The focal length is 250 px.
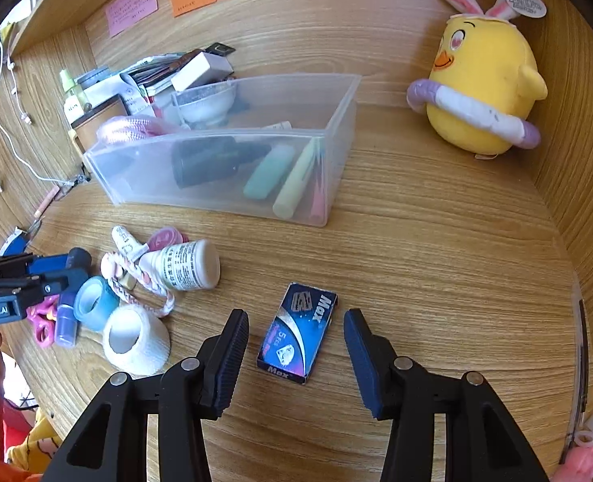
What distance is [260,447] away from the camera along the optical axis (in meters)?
0.085

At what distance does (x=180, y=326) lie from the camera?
0.436 ft

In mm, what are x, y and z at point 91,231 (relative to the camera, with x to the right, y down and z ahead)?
(-236, -15, 216)

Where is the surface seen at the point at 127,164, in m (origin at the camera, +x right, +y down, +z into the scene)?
(-0.151, -0.071, 0.179)

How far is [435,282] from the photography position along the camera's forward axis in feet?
0.437

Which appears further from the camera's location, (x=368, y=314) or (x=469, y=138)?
(x=469, y=138)

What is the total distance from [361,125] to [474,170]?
147 mm

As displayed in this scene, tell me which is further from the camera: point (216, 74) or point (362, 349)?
point (216, 74)

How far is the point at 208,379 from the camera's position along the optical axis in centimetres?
6.5

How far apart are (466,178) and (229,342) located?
243 millimetres

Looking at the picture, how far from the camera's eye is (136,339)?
0.375 ft

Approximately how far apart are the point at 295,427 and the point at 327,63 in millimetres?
414

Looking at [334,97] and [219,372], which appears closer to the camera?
[219,372]

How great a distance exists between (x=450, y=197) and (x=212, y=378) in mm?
210

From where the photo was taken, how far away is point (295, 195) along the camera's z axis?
0.515ft

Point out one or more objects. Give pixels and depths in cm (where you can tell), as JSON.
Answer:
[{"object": "clear plastic bin", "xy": [339, 141]}, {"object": "yellow plush chick", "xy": [481, 80]}, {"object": "white bottle", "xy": [186, 264], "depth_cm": 12.9}]

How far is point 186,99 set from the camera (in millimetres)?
287

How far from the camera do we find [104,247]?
192mm
